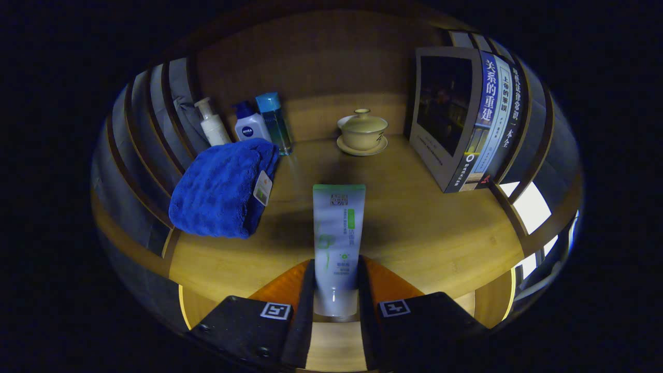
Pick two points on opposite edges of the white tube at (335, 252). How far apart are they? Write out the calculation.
Physical span ≈ 3.3 cm
Edges: (314, 252), (359, 252)
Span in pixels = 359 - 314 = 45 px
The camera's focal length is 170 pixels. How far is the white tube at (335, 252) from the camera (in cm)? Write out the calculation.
Distance = focal length * physical span / span in pixels = 170 * 3.3 / 45 = 12.5 cm
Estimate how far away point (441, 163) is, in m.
0.23
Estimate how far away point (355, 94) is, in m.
0.30
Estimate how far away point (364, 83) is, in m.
0.28
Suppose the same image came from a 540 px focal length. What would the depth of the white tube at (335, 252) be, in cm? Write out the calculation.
Distance = focal length * physical span / span in pixels = 540 * 3.3 / 45 = 39.6 cm
